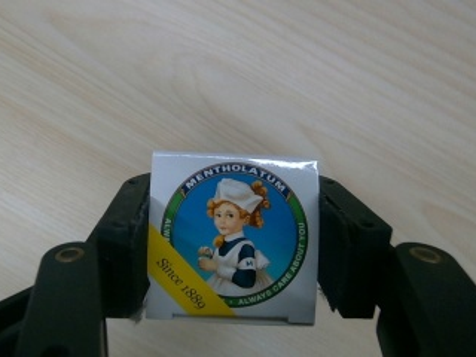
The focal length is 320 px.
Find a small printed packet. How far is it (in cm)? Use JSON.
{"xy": [234, 219], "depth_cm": 8.5}
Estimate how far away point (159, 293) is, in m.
0.084
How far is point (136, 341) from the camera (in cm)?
17.5
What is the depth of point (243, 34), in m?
0.191
